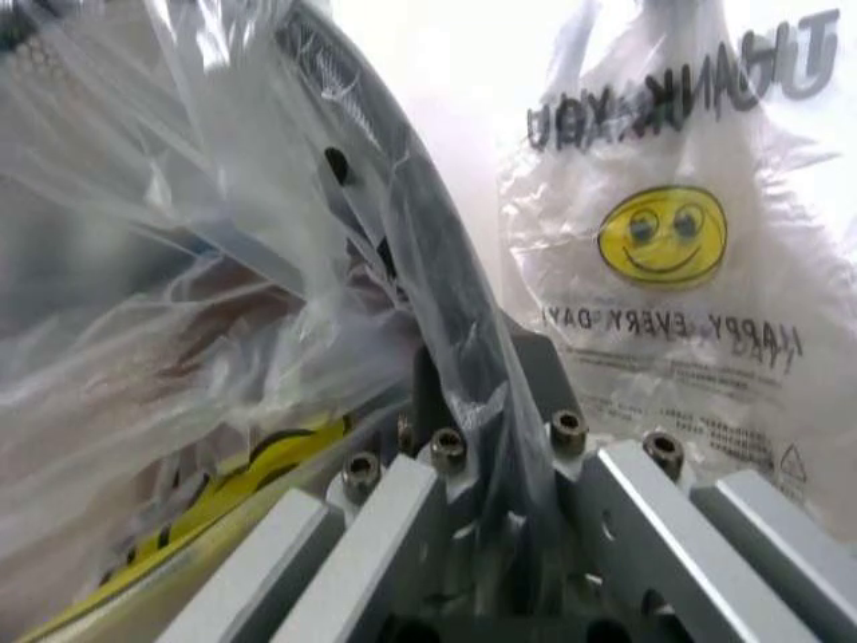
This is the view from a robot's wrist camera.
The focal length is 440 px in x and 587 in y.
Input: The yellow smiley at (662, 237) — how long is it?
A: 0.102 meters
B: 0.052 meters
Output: A
